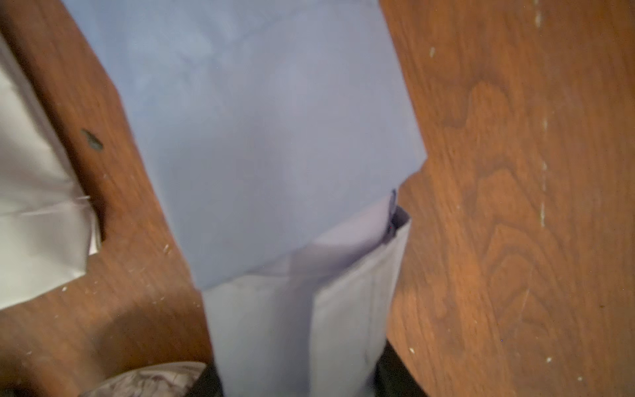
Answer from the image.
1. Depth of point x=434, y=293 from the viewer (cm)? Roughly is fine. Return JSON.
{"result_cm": 11}
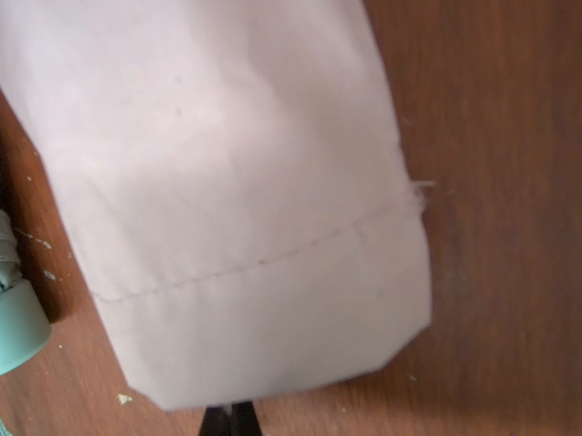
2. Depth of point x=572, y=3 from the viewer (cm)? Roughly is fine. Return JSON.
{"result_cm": 7}
